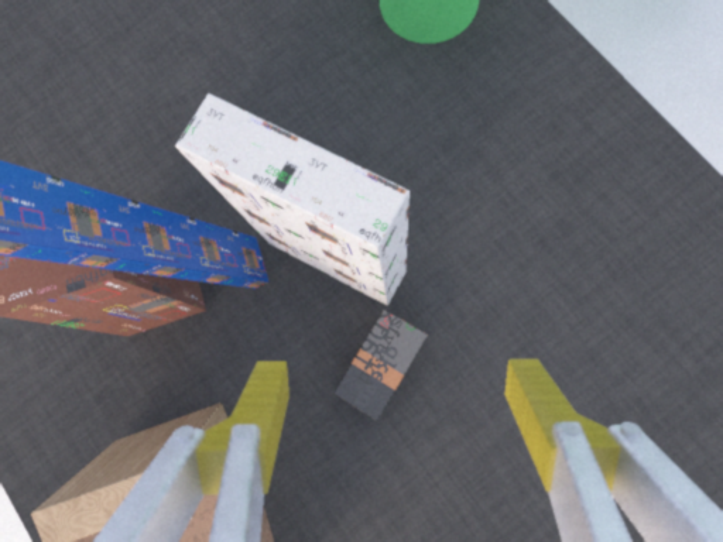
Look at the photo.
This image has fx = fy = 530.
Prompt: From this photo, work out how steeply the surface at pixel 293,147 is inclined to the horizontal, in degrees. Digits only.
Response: 0

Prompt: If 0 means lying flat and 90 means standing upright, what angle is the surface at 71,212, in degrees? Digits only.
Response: 73

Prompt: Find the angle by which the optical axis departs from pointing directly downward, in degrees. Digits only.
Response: 12

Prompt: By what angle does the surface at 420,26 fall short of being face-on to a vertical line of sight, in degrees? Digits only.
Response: 90

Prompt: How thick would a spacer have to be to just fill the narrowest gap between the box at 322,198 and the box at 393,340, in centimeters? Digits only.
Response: 0.6

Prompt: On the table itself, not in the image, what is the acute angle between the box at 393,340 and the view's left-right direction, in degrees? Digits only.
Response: 59

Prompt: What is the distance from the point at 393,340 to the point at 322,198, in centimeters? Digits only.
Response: 18.0

